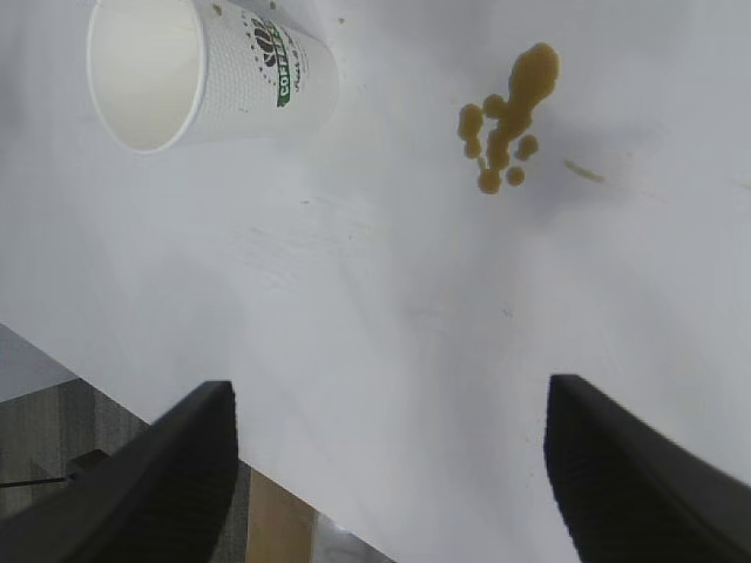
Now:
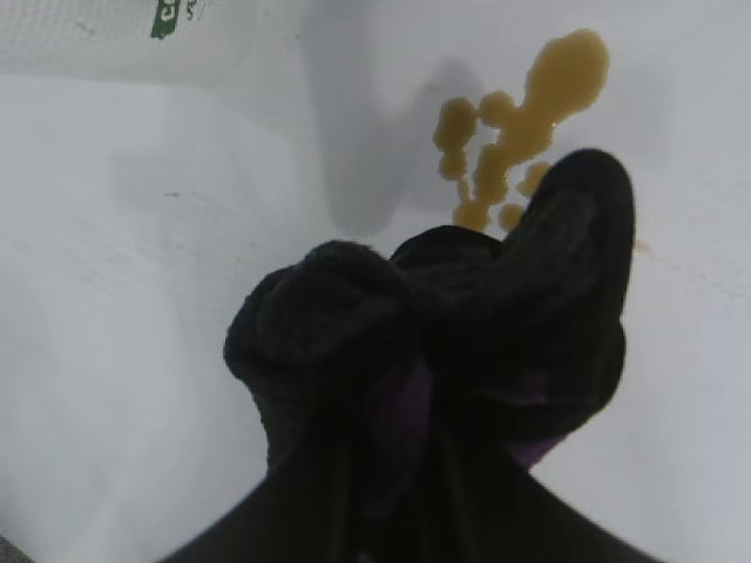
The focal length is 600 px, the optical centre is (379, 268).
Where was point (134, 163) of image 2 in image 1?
[280, 186]
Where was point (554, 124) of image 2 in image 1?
[532, 109]
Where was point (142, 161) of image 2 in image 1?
[284, 184]
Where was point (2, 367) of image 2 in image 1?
[218, 334]
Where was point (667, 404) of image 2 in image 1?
[637, 284]
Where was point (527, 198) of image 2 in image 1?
[522, 161]
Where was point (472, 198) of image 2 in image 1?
[488, 168]
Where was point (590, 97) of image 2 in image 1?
[552, 87]
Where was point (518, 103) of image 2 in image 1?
[506, 100]
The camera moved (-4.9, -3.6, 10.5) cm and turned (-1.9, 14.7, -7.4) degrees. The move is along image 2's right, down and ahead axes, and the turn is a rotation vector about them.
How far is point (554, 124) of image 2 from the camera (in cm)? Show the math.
Same point in image 1: (532, 109)
Lens distortion: small
With the camera's turn undone = (532, 109) rotated by (1.9, -14.7, 7.4) degrees = (396, 104)
Parallax in x = 396 - 554 = -158 px
Pixels from centre = 396 - 379 = 17 px
Depth = (focal length × move right - pixels from centre × move ahead) / parallax = (600 × (-4.9) - 17 × 10.5) / (-158) = (-2940 - 178.5) / (-158) = -3118.5 / (-158) = 19.7 cm
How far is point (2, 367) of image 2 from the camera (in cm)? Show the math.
Same point in image 1: (218, 334)
Lens distortion: small
With the camera's turn undone = (218, 334) rotated by (1.9, -14.7, 7.4) degrees = (31, 286)
Parallax in y = 286 - 367 = -81 px
Pixels from centre = 286 - 268 = 18 px
Depth = (focal length × move down - pixels from centre × move ahead) / parallax = (600 × (-3.6) - 18 × 10.5) / (-81) = (-2160 - 189) / (-81) = -2349 / (-81) = 29.0 cm
